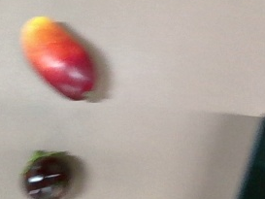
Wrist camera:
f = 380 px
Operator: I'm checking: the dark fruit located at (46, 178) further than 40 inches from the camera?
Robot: No
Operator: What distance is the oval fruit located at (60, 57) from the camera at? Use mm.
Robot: I'd say 476 millimeters.
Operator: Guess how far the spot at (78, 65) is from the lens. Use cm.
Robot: Looks like 47.7 centimeters.
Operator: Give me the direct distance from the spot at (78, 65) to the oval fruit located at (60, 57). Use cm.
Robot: Roughly 2.2 centimeters in a straight line.
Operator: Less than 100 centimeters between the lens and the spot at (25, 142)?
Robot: Yes
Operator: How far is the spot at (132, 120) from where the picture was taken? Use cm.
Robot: The spot at (132, 120) sits about 50.7 centimeters away.
